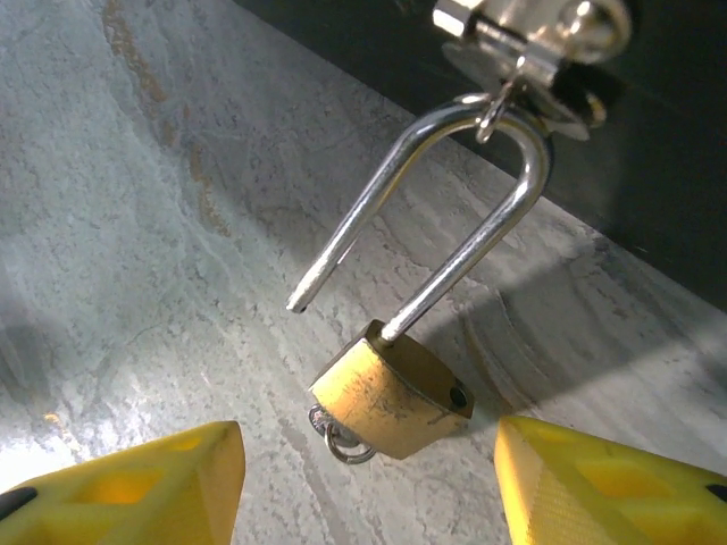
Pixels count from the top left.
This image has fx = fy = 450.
- What's the extra depth of the key at [339, 439] beyond the shackle at [477, 245] (mm)? No need to be exact.
- approx. 44 millimetres
- Quick one: the padlock at [391, 392] nearer the lens than point [189, 409]?
- yep
- From where this photo was taken, how far away is point [444, 305] (mm)? No need to be exact.
- approx. 115 millimetres
- what depth is point [277, 40] at
In mm, please. No need to be exact.
- approx. 136 millimetres
- Which one is more in the foreground, point [611, 245] or point [441, 270]?
- point [441, 270]
- How much deeper does point [117, 352] sit in the image than point [30, 501] (mm)? No need to be exact.
- approx. 87 millimetres
